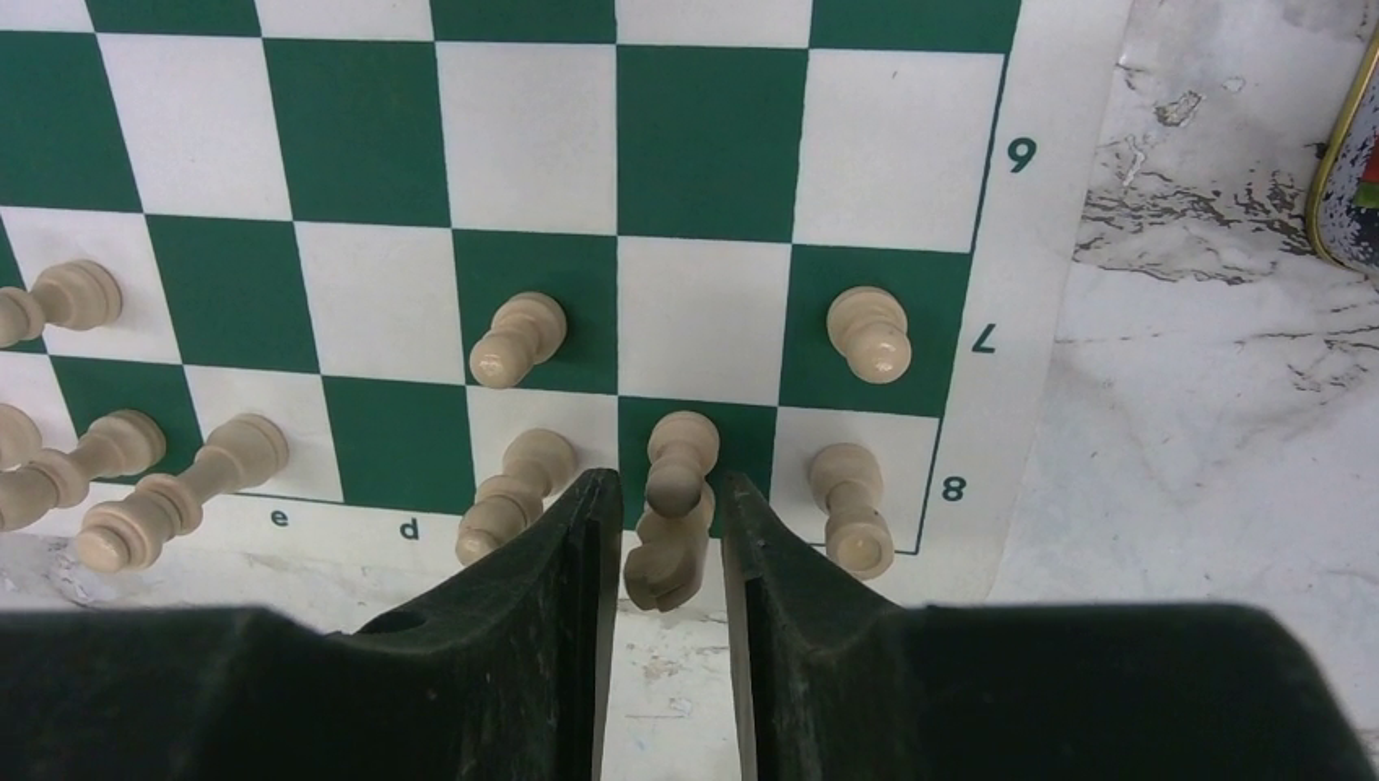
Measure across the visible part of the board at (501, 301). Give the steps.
Real span ≈ 21.5 cm
Endpoints: (126, 301), (1059, 301)
Span in pixels = 1059 − 126 = 933 px
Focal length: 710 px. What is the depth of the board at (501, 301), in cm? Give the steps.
Distance from the camera = focal length × real span ÷ span in pixels = 710 × 21.5 ÷ 933 = 16.4 cm
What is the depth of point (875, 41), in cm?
13.1
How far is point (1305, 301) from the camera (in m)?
0.142
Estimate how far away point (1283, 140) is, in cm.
13.1
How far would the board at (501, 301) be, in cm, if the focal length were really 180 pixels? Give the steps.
Distance from the camera = focal length × real span ÷ span in pixels = 180 × 21.5 ÷ 933 = 4.1 cm
